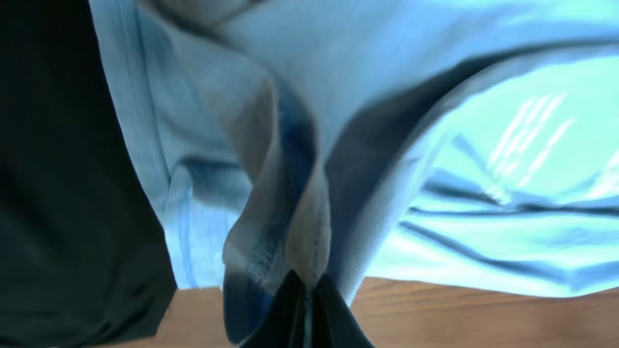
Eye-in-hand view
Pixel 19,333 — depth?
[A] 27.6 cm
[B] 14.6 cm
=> [A] 27.6 cm
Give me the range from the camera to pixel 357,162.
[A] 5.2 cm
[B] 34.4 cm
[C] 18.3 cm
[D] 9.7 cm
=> [C] 18.3 cm
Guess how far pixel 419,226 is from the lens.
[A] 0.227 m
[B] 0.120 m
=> [A] 0.227 m
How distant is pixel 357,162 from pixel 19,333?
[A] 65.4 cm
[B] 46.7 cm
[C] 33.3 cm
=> [C] 33.3 cm
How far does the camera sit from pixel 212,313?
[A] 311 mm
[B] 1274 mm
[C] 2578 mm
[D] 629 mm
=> [A] 311 mm
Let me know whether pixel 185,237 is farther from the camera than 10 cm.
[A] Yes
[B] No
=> [A] Yes
